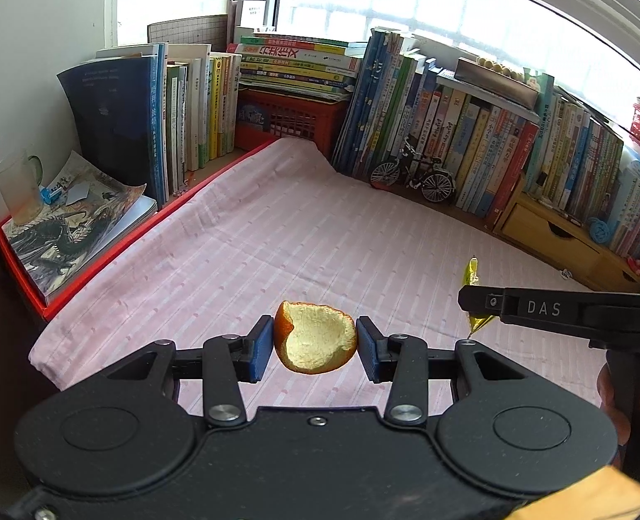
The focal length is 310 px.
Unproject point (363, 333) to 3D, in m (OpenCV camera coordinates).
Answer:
(0.018, 0.031, 0.128)

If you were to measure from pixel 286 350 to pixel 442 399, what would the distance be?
0.822ft

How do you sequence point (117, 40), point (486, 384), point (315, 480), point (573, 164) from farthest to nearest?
1. point (573, 164)
2. point (117, 40)
3. point (486, 384)
4. point (315, 480)

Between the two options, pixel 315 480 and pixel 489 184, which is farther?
pixel 489 184

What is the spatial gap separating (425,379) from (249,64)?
63.5cm

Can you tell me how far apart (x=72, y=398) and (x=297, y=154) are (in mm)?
546

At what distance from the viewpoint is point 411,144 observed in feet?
1.792

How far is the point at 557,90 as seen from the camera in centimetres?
38.1

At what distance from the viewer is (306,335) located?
13.5 cm

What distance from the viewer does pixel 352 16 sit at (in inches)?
25.13

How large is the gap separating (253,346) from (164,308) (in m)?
0.271

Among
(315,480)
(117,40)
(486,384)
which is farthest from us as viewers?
(117,40)

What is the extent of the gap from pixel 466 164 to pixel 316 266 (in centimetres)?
36.9

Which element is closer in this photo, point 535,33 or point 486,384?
point 486,384

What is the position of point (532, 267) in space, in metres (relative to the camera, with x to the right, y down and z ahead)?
(0.399, 0.018, 0.483)

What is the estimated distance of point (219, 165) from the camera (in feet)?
1.872

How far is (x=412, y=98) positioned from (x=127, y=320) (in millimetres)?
561

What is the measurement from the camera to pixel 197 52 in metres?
0.406

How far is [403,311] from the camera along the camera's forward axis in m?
0.377

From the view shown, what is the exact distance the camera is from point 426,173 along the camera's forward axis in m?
0.552

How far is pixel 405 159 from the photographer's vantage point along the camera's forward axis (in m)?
0.556

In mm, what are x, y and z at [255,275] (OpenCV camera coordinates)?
(-80, 20, 384)

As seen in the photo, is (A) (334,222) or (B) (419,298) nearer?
(B) (419,298)
